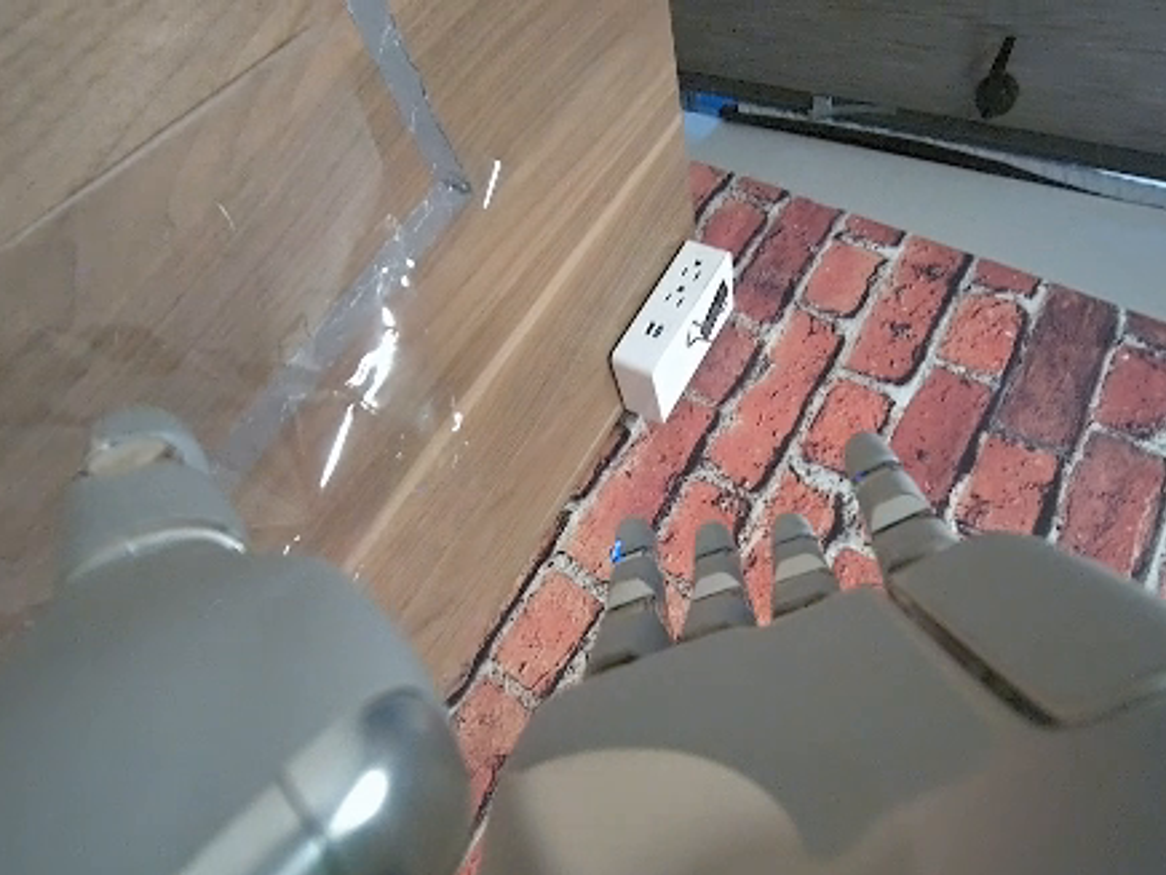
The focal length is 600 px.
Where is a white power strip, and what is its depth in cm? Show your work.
Pixel: (675, 309)
Edges: (640, 309), (706, 350)
Apparent span = sqrt((706 - 640)^2 + (350 - 309)^2) = 78 px
Physical span ≈ 7.3 cm
Distance = focal length * physical span / apparent span = 600 * 7.3 / 78 = 56.2 cm
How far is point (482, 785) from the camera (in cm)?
45.5
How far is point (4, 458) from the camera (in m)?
0.20
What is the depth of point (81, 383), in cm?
21.0
